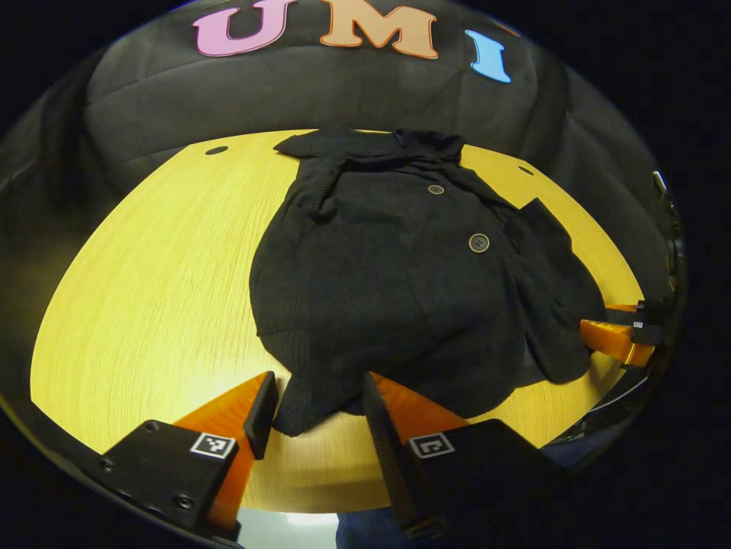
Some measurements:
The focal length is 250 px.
- Measure the straight-line distance from the spot at pixel (285,165) to the yellow wooden table located at (154,290). Answer in a sentence.
- From the spot at pixel (285,165) to the yellow wooden table located at (154,290) it is 10.7 inches.
- Tell me: the spot at pixel (351,169) or the spot at pixel (302,224), which is nearer the camera? Answer in a sentence.
- Looking at the spot at pixel (351,169) and the spot at pixel (302,224), what sits nearer the lens is the spot at pixel (302,224).
- Which of the yellow wooden table located at (154,290) or the spot at pixel (161,197) is the shorter distance from the camera? Answer in a sentence.
- Between the yellow wooden table located at (154,290) and the spot at pixel (161,197), the one closer to the camera is the yellow wooden table located at (154,290).
- Next: depth of the black garment located at (397,297) minus depth of the spot at pixel (371,415). Answer in a sentence.
- The front-to-back separation from the spot at pixel (371,415) back to the black garment located at (397,297) is 2.5 inches.
- Depth estimate for the spot at pixel (237,332), please. Answer in a sentence.
- The camera's distance to the spot at pixel (237,332) comes out to 5.6 inches.
- What's the distance to the spot at pixel (285,165) from the camera position? Answer in a sentence.
- The picture puts the spot at pixel (285,165) at a depth of 12.4 inches.
- What's the distance to the spot at pixel (225,257) from the camera position? Answer in a sentence.
- The distance between the lens and the spot at pixel (225,257) is 7.2 inches.
